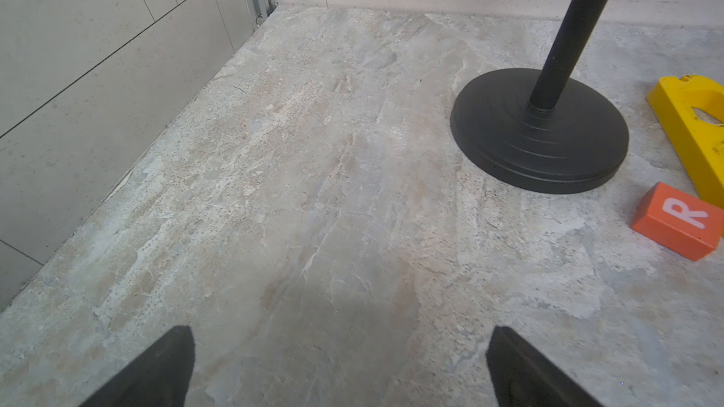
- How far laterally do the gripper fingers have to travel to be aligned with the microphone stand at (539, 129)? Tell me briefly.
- It's 143 mm right.
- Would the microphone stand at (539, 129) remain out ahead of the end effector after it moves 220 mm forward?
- no
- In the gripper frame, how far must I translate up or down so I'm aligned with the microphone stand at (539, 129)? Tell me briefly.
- Looks like 5 mm up.
